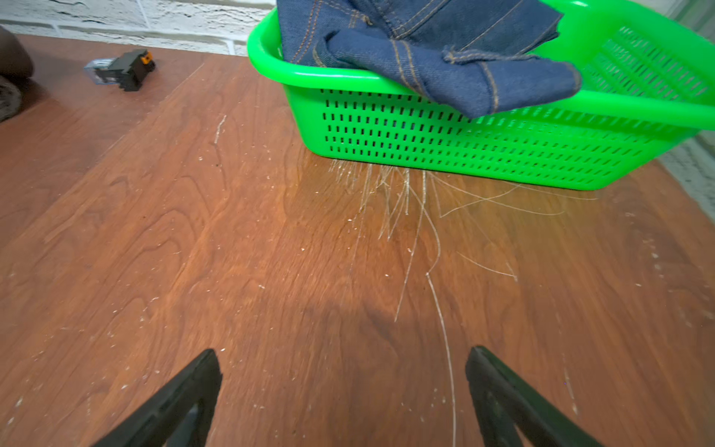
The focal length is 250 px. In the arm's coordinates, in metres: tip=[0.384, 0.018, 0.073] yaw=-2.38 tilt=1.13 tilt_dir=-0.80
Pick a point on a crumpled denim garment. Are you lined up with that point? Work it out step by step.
Crumpled denim garment: at (445, 65)
Spot straight below the gripper: (351, 387)
Offset right in the picture ≈ 0.055 m
Offset up in the picture ≈ 0.141 m
Picture right, in the arm's axes = (cos(yaw), sin(yaw)) = (cos(-2.38), sin(-2.38)) = (-0.724, -0.690)
Picture up, in the arm's axes = (-sin(yaw), cos(yaw)) = (0.690, -0.724)
Move = offset right * picture right + offset up * picture up = 0.055 * (-0.724, -0.690) + 0.141 * (0.690, -0.724) = (0.057, -0.140) m
New position = tip + move = (0.384, 0.018) + (0.057, -0.140) = (0.441, -0.122) m
Length of the move = sqrt(0.057^2 + (-0.140)^2) = 0.151 m
Lined up (within 0.02 m)? 0.151 >= 0.02, so no
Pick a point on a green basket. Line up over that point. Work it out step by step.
Green basket: at (464, 147)
Spot straight below the gripper: (351, 387)
Offset right in the picture ≈ 0.095 m
Offset up in the picture ≈ 0.161 m
Picture right, in the arm's axes = (cos(yaw), sin(yaw)) = (cos(-2.38), sin(-2.38)) = (-0.724, -0.690)
Picture up, in the arm's axes = (-sin(yaw), cos(yaw)) = (0.690, -0.724)
Move = offset right * picture right + offset up * picture up = 0.095 * (-0.724, -0.690) + 0.161 * (0.690, -0.724) = (0.042, -0.182) m
New position = tip + move = (0.384, 0.018) + (0.042, -0.182) = (0.426, -0.164) m
Length of the move = sqrt(0.042^2 + (-0.182)^2) = 0.187 m
Lined up before moving (within 0.02 m)? 0.187 >= 0.02, so no
